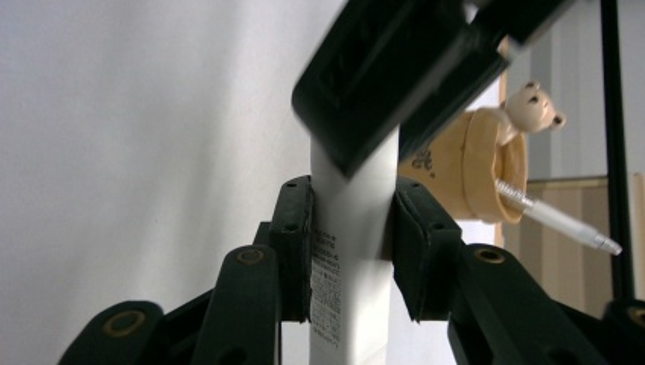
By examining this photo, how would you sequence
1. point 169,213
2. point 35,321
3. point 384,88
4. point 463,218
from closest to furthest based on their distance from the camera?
point 384,88
point 35,321
point 169,213
point 463,218

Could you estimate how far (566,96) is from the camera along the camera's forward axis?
1273mm

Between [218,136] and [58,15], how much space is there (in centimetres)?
6.8

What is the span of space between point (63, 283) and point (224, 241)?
0.060 meters

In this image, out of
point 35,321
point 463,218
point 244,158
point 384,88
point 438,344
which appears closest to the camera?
point 384,88

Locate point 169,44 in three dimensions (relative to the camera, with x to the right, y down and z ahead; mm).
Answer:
(-64, -58, 139)

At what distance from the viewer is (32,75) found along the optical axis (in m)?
0.107

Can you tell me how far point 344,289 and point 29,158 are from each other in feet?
0.353

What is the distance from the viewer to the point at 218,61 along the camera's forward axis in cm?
15.5

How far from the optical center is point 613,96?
925mm

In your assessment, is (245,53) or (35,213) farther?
(245,53)

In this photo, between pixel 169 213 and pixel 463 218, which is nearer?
pixel 169 213

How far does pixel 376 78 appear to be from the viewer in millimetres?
64

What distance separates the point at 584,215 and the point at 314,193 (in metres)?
1.442

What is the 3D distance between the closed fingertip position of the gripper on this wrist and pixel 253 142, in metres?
0.074

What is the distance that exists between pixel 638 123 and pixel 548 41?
493mm

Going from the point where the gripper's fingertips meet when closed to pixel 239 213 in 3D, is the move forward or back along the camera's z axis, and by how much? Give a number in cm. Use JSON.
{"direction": "forward", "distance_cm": 4.6}

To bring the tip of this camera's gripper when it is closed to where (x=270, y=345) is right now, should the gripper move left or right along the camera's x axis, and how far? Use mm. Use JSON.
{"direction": "left", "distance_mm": 16}

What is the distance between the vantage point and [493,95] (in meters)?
0.435

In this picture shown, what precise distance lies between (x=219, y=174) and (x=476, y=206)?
0.498 feet

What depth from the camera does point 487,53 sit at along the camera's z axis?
0.265ft

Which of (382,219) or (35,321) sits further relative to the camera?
(35,321)

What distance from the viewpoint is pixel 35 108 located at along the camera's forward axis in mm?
107

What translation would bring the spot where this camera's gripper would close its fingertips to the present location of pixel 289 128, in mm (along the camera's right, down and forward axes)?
(-27, -36, 72)

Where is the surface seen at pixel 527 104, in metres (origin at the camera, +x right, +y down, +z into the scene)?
(0.118, -0.045, 0.189)

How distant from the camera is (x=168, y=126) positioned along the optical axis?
137 mm

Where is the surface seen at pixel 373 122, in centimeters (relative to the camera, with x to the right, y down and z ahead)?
(1.0, -1.2, 6.7)
